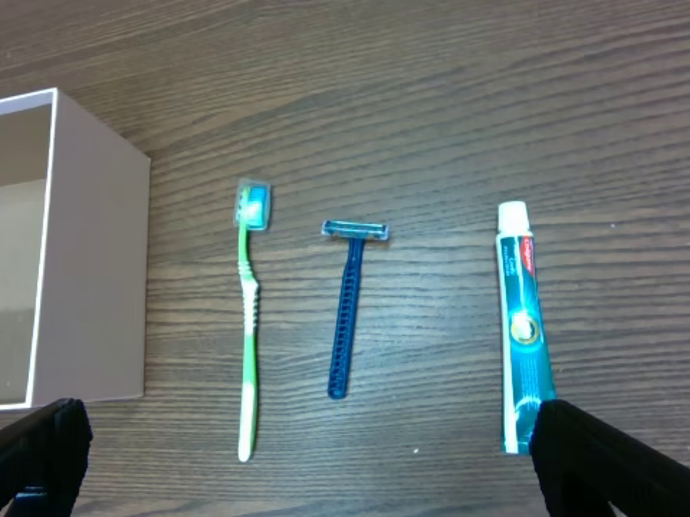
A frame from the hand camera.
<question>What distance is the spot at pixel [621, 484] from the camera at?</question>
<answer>7.3 centimeters</answer>
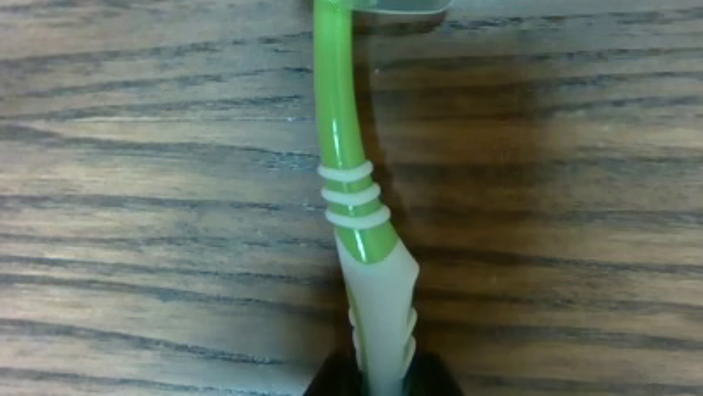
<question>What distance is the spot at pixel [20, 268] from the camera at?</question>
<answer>10.4 centimeters</answer>
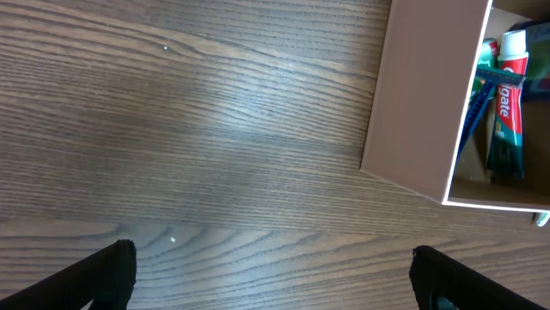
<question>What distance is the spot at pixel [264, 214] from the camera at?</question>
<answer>26.2 centimeters</answer>
